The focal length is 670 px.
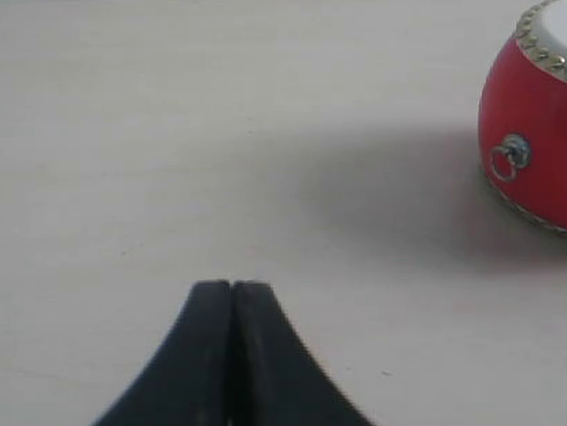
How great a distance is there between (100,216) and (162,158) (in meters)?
0.06

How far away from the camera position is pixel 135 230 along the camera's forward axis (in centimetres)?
37.7

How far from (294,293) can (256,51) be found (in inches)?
10.51

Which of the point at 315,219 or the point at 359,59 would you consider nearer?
the point at 315,219

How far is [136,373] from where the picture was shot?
307mm

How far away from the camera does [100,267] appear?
1.162ft

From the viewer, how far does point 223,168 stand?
0.42m

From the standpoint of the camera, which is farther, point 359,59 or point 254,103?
point 359,59

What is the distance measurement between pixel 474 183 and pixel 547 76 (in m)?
0.10

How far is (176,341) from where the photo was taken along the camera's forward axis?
3.69 inches

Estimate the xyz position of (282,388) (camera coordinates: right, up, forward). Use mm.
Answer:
(0, -21, 84)

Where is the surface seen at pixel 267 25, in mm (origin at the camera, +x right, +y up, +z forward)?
(-14, 166, 589)

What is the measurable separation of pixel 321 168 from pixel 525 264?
0.13 meters

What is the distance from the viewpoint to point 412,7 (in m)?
0.63

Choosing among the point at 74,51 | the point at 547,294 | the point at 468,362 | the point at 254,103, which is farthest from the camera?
the point at 74,51

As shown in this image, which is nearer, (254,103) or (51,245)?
(51,245)

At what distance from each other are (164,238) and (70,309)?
65 millimetres

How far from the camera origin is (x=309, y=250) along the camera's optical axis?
0.37 m

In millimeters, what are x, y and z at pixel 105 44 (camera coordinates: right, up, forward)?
(-149, 141, 548)

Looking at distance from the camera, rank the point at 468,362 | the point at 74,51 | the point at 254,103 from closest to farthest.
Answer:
1. the point at 468,362
2. the point at 254,103
3. the point at 74,51

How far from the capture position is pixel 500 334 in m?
0.34

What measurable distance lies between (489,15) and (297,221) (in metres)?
0.34

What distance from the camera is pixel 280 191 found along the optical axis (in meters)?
0.41
